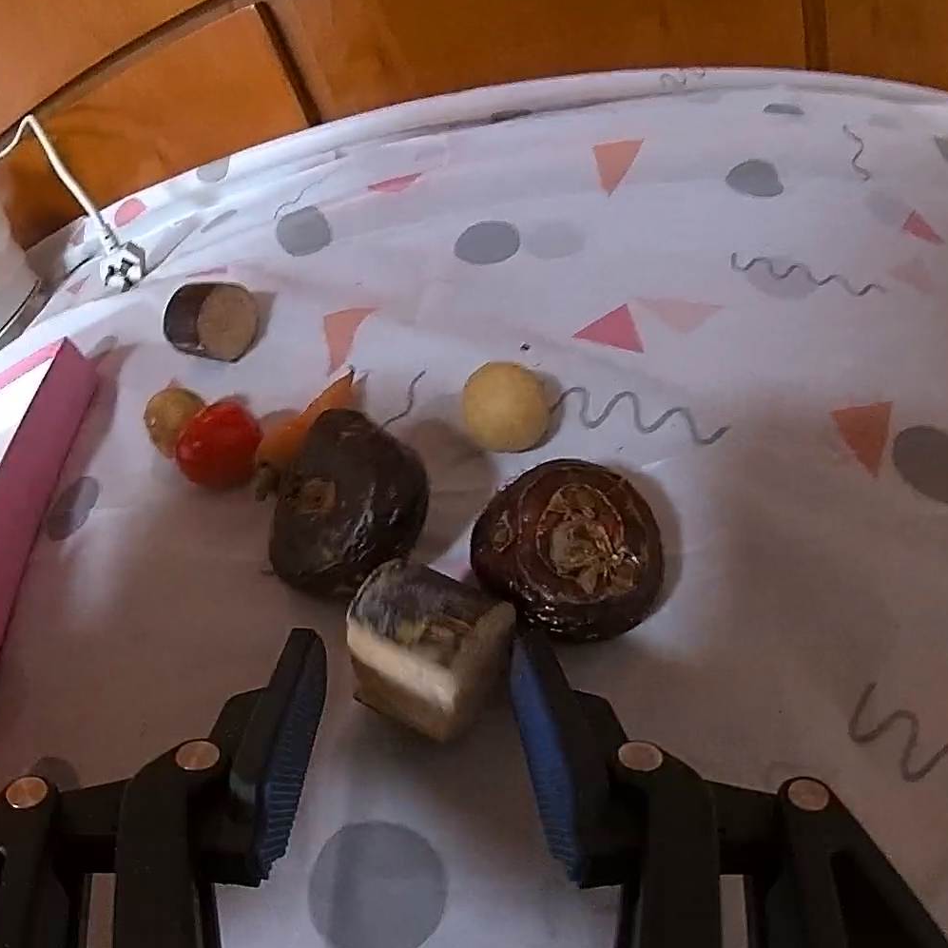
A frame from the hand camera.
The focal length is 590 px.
1. A card covers exactly one half of the image, right or left. Which half must it be if the dark cut cylinder located at (213, 321) is showing?
A) right B) left
A
2. Suppose the picture is reflected across a vertical line. Would the pale ball then sit to the left or right of the dark cut cylinder located at (213, 321)?
A) right B) left
B
3. If you nudge a selection box from the red tomato located at (218, 445) to the pale cut chunk on this image using arrow keys, do you press left or right?
A) left B) right
B
4. If the red tomato located at (218, 445) should be pushed away from the pale ball, do the fingers go on its right or left side in the camera image?
A) left B) right
B
5. Which side of centre, right or left, is the only one the part of the patterned cloth located at (810, 586) is present in?
A) right B) left
A
